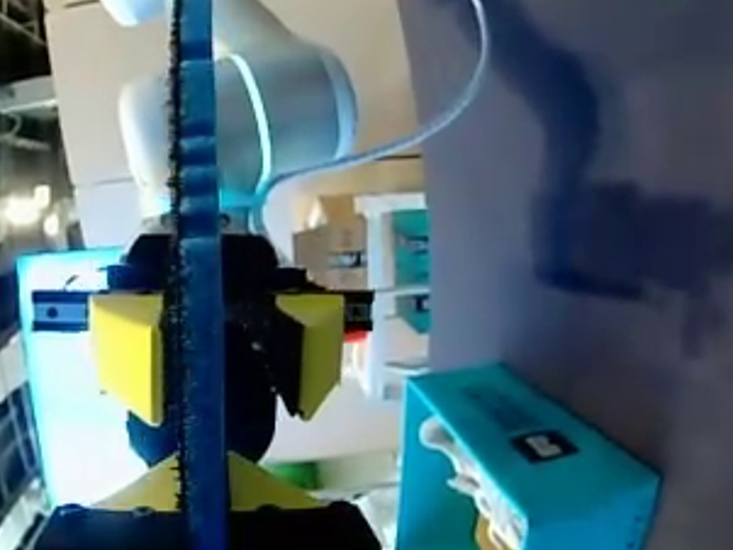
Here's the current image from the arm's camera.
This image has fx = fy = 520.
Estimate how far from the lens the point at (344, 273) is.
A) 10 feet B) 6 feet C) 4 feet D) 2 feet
B
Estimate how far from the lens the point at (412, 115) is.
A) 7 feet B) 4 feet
A
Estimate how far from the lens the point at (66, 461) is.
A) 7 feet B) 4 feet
B
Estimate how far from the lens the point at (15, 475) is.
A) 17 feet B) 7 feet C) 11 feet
A
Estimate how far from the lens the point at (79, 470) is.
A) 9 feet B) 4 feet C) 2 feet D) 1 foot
B
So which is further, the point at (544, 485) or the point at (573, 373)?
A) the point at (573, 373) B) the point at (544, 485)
A
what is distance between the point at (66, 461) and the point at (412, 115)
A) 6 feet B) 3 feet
A
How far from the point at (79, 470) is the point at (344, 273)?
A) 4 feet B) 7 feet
A
